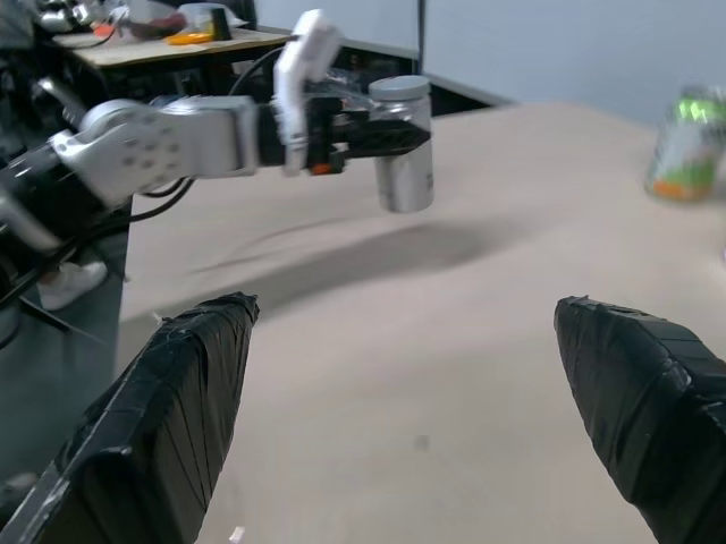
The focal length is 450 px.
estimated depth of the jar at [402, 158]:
383 mm
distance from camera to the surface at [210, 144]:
319 mm
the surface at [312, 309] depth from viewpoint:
362 mm
